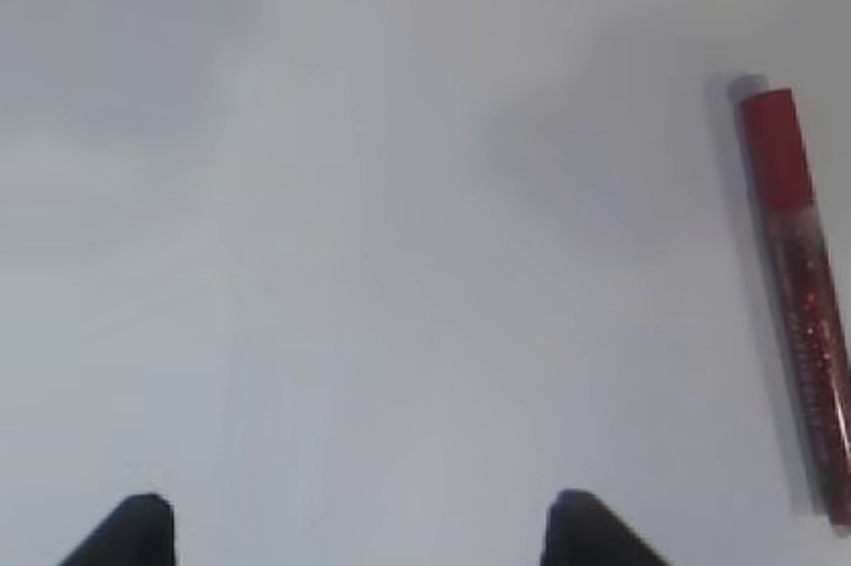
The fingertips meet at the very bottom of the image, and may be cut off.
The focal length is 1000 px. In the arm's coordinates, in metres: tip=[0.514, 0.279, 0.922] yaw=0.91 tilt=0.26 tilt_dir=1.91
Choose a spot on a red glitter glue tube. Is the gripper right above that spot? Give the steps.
Red glitter glue tube: pixel (780, 168)
Going straight down, the gripper lands at: (271, 333)
Offset right in the picture ~ 0.136 m
Offset up in the picture ~ 0.045 m
Picture right, in the arm's axes = (cos(yaw), sin(yaw)) = (cos(0.91), sin(0.91)) = (0.614, 0.790)
Picture up, in the arm's axes = (-sin(yaw), cos(yaw)) = (-0.790, 0.614)
Move = offset right * picture right + offset up * picture up = 0.136 * (0.614, 0.790) + 0.045 * (-0.790, 0.614) = (0.048, 0.135) m
Goal = tip + move = (0.514, 0.279) + (0.048, 0.135) = (0.562, 0.414) m
Length of the move = sqrt(0.048**2 + 0.135**2) = 0.143 m
Lined up (within 0.02 m)? 0.143 >= 0.02, so no
